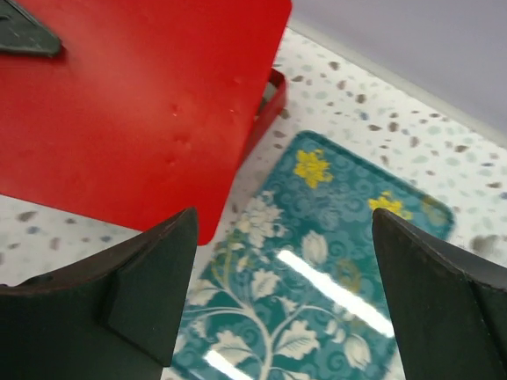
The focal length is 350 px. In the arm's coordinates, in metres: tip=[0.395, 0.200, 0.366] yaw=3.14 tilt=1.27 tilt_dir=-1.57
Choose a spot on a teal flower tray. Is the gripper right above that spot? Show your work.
Teal flower tray: at (286, 305)
Spot straight below the gripper: (292, 287)
Offset right in the image ≈ -0.009 m
Offset up in the image ≈ -0.024 m
Image right, in the arm's axes = (cos(yaw), sin(yaw)) = (cos(3.14), sin(3.14)) = (-1.000, 0.002)
Image up, in the arm's axes = (-sin(yaw), cos(yaw)) = (-0.002, -1.000)
Move = offset right × image right + offset up × image up = -0.009 × (-1.000, 0.002) + (-0.024) × (-0.002, -1.000) = (0.009, 0.024) m
New position = tip + move = (0.395, 0.200) + (0.009, 0.024) = (0.404, 0.224) m
Distance to move = √(0.009² + 0.024²) = 0.026 m
Lined up (within 0.02 m)? 0.026 ≥ 0.02, so no
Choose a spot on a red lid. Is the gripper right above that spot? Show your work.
Red lid: at (126, 129)
Spot straight below the gripper: (292, 287)
Offset right in the image ≈ -0.128 m
Offset up in the image ≈ 0.097 m
Image right, in the arm's axes = (cos(yaw), sin(yaw)) = (cos(3.14), sin(3.14)) = (-1.000, 0.002)
Image up, in the arm's axes = (-sin(yaw), cos(yaw)) = (-0.002, -1.000)
Move = offset right × image right + offset up × image up = -0.128 × (-1.000, 0.002) + 0.097 × (-0.002, -1.000) = (0.128, -0.097) m
New position = tip + move = (0.395, 0.200) + (0.128, -0.097) = (0.523, 0.103) m
Distance to move = √(0.128² + (-0.097)²) = 0.161 m
Lined up (within 0.02 m)? 0.161 ≥ 0.02, so no
